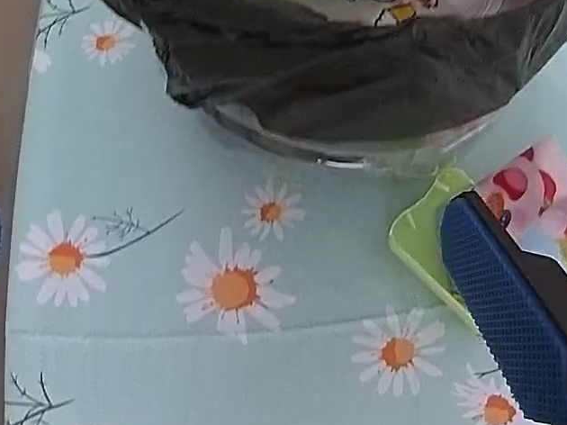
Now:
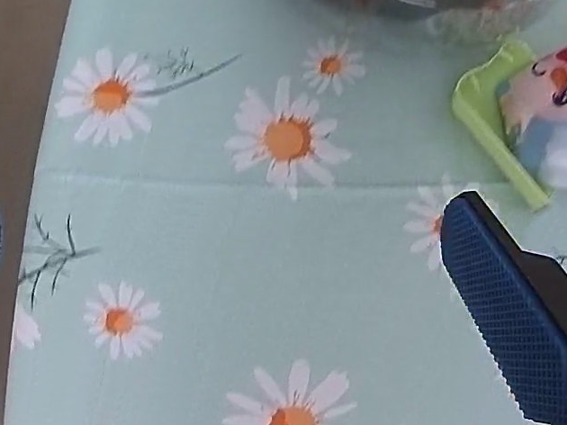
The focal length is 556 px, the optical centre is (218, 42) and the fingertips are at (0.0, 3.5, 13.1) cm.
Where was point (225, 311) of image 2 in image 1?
out of view
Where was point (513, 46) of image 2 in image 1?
[449, 175]
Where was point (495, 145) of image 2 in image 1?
[433, 277]
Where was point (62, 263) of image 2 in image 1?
[41, 414]
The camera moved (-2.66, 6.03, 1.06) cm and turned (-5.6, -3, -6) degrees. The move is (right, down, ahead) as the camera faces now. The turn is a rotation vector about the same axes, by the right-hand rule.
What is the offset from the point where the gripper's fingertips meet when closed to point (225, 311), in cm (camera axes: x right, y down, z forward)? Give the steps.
Match in image 1: out of view, so can't triangulate
Estimated depth ≈ 25.4 cm
Right of the camera ≈ 0.4 cm
Down from the camera ≈ 13.4 cm
Offset = (right, down, depth) − fingertips = (0.4, 13.4, 25.4) − (0.0, 3.5, 13.1) = (0.4, 9.9, 12.3) cm
If I closed now, would that point be between the fingertips? no
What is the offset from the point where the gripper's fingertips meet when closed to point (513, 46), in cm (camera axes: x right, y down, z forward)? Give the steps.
Match in image 1: (449, 175)
Lens distortion: too large to triangulate
Estimated depth ≈ 29.3 cm
Right of the camera ≈ 17.3 cm
Down from the camera ≈ 0.2 cm
Offset = (right, down, depth) − fingertips = (17.3, 0.2, 29.3) − (0.0, 3.5, 13.1) = (17.3, -3.3, 16.2) cm
If I closed now, would that point be between the fingertips? no
